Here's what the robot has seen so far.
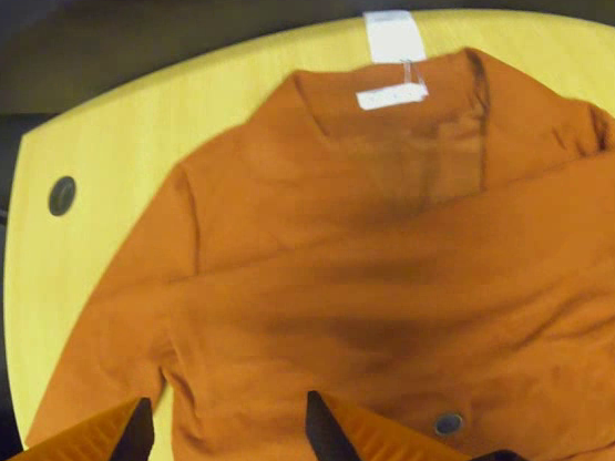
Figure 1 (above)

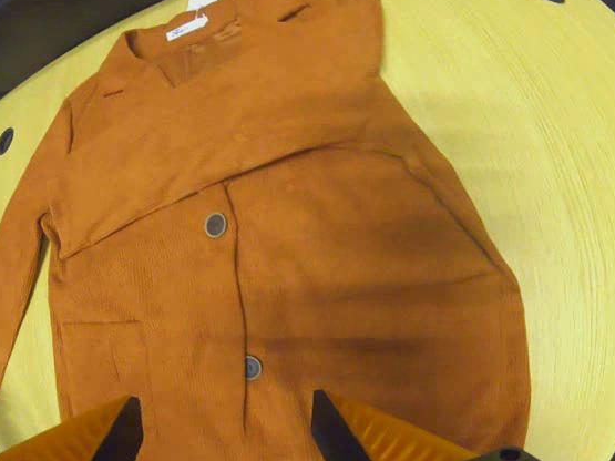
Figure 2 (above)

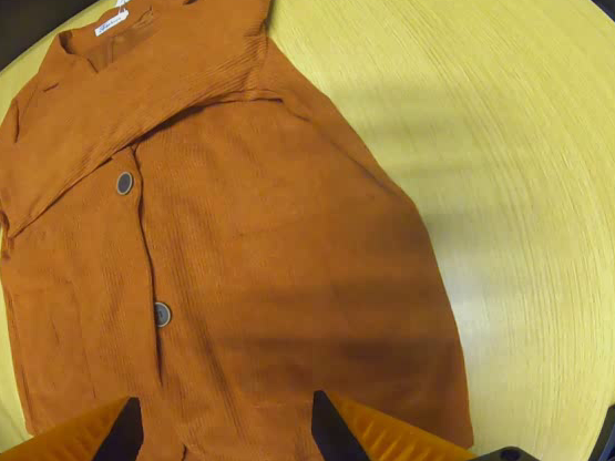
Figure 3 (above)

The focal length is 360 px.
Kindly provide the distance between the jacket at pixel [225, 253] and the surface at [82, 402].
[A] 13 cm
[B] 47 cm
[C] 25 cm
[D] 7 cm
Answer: [C] 25 cm
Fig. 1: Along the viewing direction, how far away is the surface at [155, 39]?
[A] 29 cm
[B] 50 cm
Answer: [A] 29 cm
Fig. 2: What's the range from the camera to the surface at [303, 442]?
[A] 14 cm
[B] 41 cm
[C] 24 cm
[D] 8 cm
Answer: [C] 24 cm
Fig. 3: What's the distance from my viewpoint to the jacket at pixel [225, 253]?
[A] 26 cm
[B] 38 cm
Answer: [A] 26 cm
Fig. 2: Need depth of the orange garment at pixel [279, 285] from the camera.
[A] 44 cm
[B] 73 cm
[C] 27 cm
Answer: [C] 27 cm
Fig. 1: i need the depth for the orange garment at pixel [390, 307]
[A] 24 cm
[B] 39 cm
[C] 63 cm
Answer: [A] 24 cm
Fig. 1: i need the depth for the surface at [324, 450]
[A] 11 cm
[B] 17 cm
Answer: [A] 11 cm
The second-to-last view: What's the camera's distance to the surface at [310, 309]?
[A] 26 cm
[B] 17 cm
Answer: [A] 26 cm
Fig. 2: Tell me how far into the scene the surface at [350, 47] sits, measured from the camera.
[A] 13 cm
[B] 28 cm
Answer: [B] 28 cm
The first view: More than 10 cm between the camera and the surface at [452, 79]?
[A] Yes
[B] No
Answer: [A] Yes
